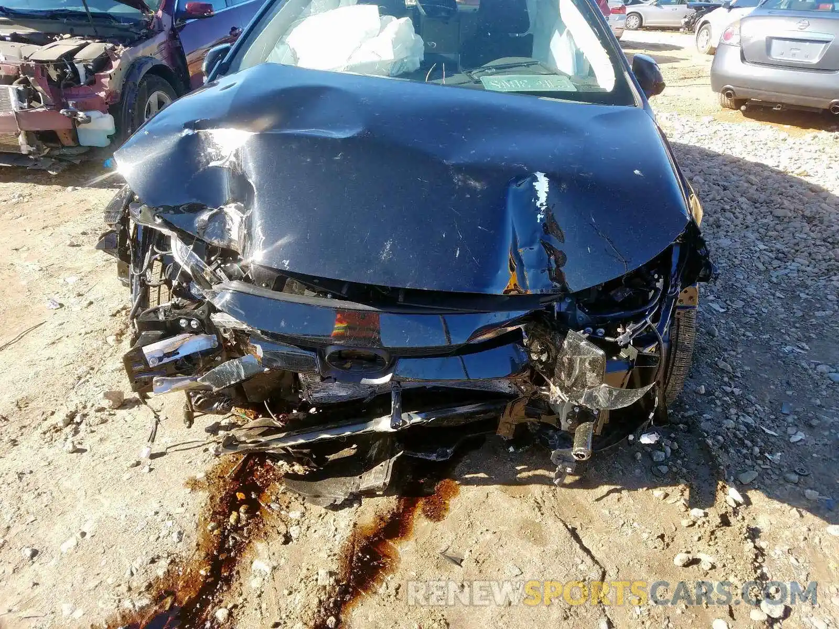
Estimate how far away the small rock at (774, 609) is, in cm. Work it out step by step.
Edges: (760, 609), (786, 609)
Physical span ≈ 9.5 cm
Span in pixels = 786 - 760 = 26 px
Focal length ≈ 570 px
Depth = focal length * physical span / span in pixels = 570 * 9.5 / 26 = 208.3 cm
